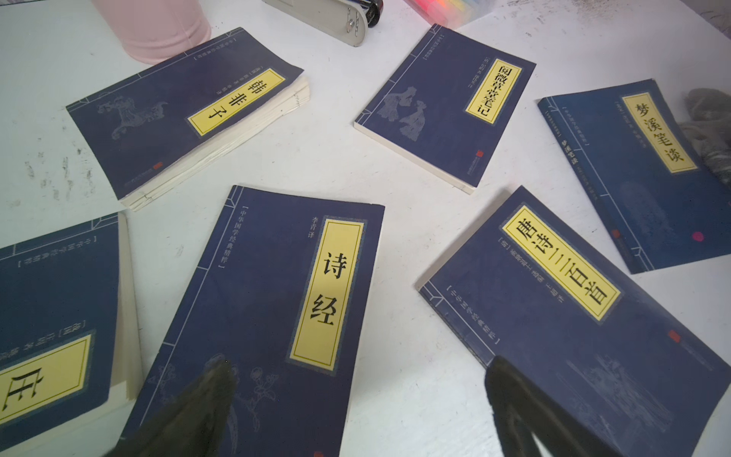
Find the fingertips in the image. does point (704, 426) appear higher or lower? Lower
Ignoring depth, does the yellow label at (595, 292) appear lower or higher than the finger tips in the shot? Higher
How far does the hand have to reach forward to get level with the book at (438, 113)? About 230 millimeters
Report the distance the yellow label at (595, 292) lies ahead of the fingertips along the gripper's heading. About 103 millimeters
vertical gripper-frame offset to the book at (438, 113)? Up by 65 millimeters
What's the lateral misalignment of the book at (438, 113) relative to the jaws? Right by 80 millimeters
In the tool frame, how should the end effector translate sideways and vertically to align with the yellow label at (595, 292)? Right by 194 millimeters, down by 54 millimeters
